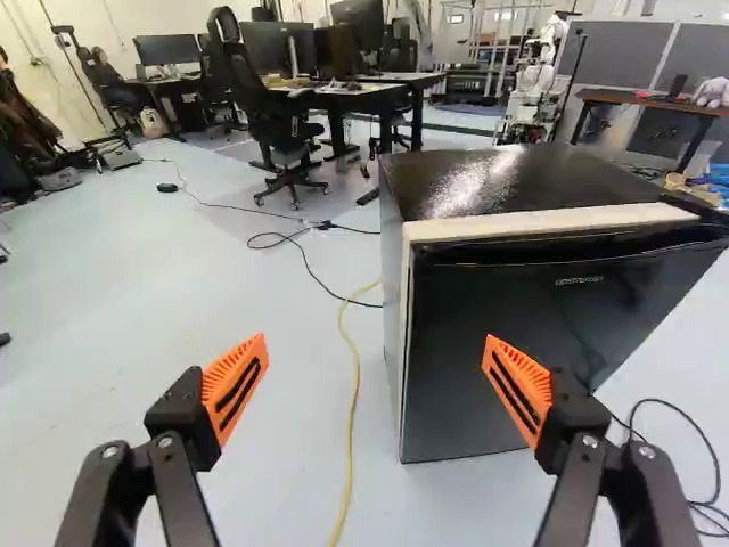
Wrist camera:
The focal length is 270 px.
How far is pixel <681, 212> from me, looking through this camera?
383 millimeters

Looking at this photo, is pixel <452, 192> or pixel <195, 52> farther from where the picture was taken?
pixel <195, 52>

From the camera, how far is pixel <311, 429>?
929 millimeters

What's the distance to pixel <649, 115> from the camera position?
2333 millimeters

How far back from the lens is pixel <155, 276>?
1636 millimeters

